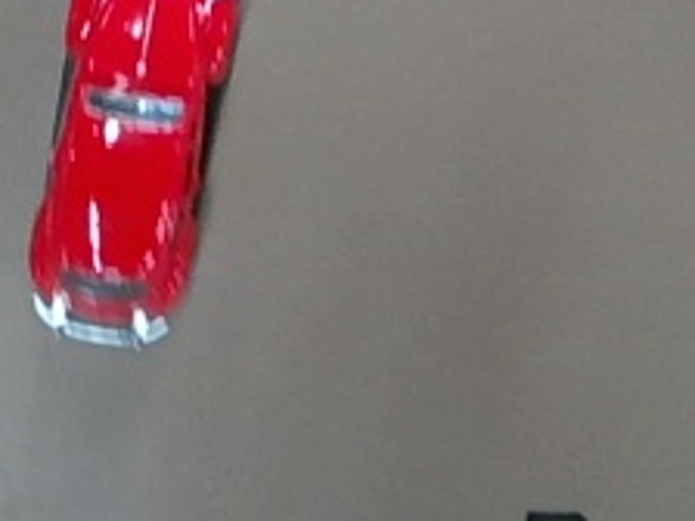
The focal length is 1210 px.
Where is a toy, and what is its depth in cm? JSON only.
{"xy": [156, 4], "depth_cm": 32.4}
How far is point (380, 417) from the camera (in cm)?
37.3
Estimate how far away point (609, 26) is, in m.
0.352
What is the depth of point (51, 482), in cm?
37.2
